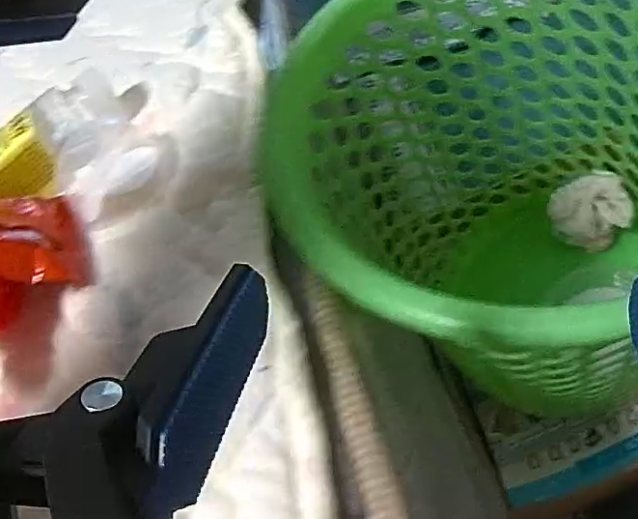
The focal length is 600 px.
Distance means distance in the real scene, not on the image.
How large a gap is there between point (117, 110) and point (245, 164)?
0.115m

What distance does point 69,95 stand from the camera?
0.330 metres

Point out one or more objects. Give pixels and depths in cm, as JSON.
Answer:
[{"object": "crumpled paper ball", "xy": [590, 209], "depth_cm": 40.7}, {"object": "quilted white mattress", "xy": [210, 172], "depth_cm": 28.3}]

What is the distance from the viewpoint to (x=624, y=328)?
0.165 meters

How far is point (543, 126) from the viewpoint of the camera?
40.6 centimetres

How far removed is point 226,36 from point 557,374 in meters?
0.278

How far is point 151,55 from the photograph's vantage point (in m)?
0.403

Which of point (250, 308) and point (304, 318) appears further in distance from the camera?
point (304, 318)

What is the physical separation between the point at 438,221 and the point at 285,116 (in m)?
0.201

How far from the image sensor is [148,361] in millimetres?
95

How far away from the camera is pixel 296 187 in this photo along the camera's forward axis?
245mm

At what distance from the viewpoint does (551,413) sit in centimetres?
37.2

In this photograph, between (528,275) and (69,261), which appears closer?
(69,261)

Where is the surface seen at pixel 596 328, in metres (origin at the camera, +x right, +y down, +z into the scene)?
(0.083, 0.024, 0.168)

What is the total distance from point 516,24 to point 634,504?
0.363 meters

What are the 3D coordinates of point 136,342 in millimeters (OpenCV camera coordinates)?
(-76, 37, 239)

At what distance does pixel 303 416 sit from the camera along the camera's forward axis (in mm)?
191

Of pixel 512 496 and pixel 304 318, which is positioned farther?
pixel 512 496
